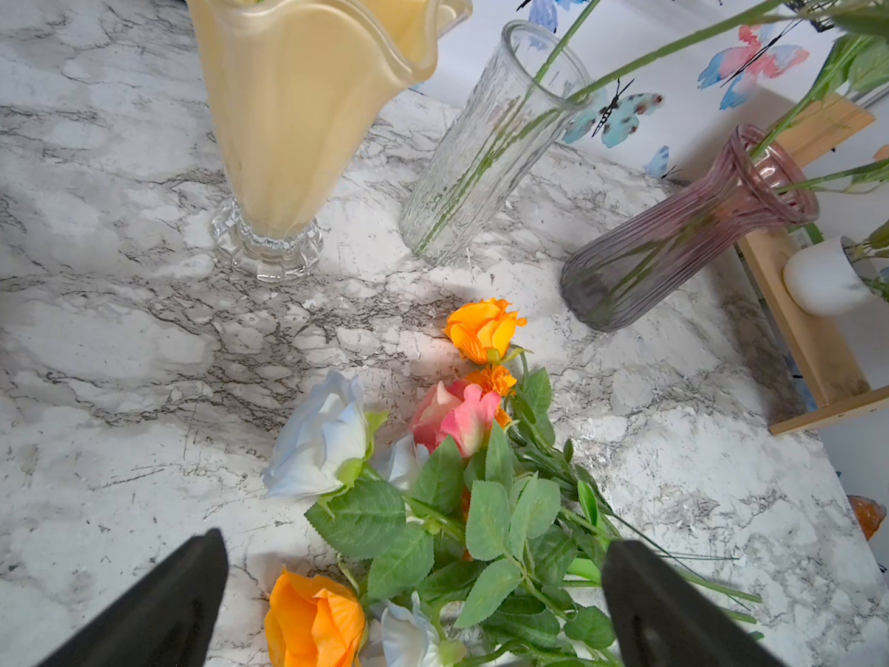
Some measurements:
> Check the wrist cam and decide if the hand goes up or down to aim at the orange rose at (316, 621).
down
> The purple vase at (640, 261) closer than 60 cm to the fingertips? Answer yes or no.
yes
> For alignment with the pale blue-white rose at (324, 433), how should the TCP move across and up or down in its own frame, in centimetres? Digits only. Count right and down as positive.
(-4.6, 5.4)
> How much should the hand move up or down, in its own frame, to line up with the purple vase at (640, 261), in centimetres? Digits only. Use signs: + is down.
4.2
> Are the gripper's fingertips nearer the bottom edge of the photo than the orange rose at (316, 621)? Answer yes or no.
no
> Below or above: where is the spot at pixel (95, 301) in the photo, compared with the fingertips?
above
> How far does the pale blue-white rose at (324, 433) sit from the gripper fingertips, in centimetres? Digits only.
12.5
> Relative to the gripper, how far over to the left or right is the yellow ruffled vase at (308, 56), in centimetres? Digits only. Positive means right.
-4.3
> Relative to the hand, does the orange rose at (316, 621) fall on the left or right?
left
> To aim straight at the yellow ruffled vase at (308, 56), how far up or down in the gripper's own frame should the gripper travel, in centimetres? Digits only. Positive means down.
-10.5
